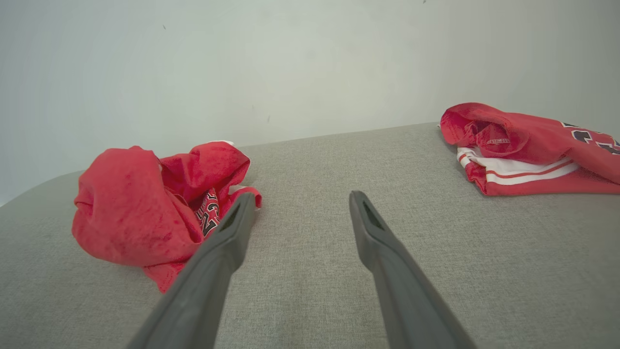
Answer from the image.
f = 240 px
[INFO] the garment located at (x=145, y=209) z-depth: 18.5 cm
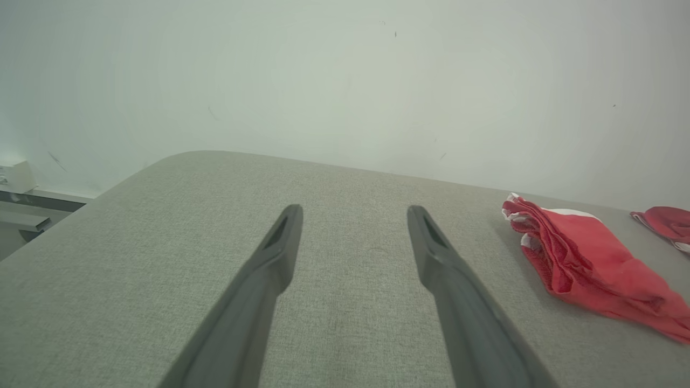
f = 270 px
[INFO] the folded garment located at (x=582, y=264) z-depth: 23.1 cm
